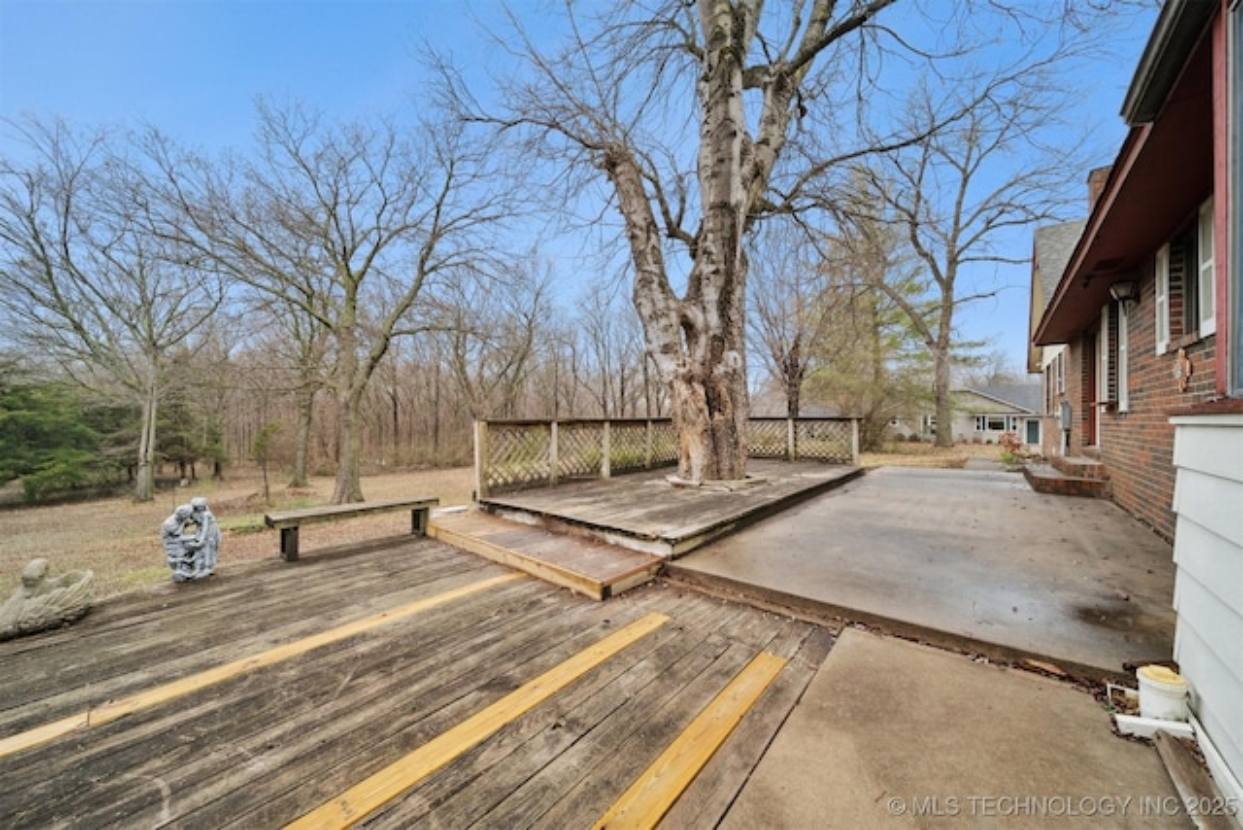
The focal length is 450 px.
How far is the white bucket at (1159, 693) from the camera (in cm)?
160.1
